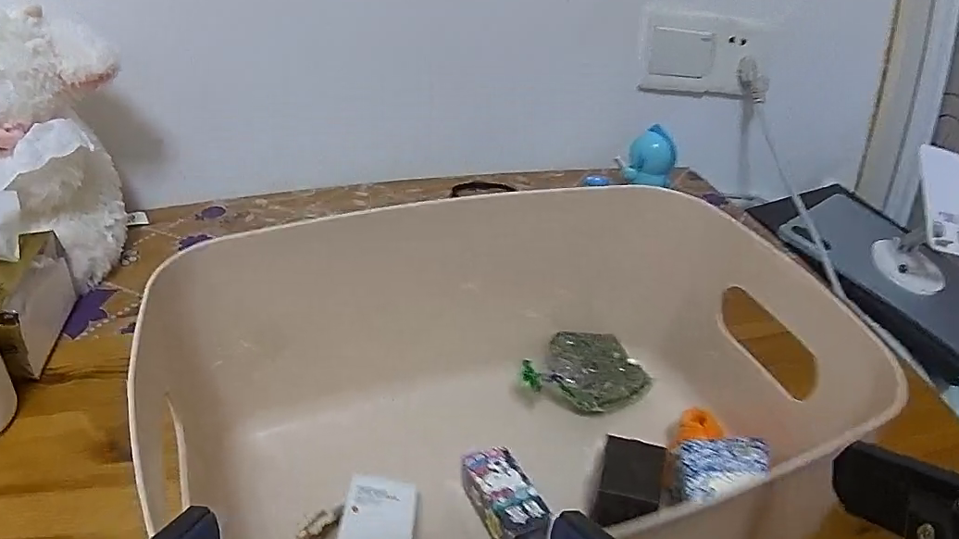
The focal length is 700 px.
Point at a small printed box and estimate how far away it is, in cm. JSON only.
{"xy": [507, 501], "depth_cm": 29.7}
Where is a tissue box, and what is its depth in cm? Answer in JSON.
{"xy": [21, 307], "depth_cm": 39.0}
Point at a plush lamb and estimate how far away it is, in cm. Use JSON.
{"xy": [26, 131], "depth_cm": 42.9}
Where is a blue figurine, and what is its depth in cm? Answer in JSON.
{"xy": [653, 158], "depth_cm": 58.4}
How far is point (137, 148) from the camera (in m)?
0.561
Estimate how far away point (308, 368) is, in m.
0.358
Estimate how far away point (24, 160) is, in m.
0.413
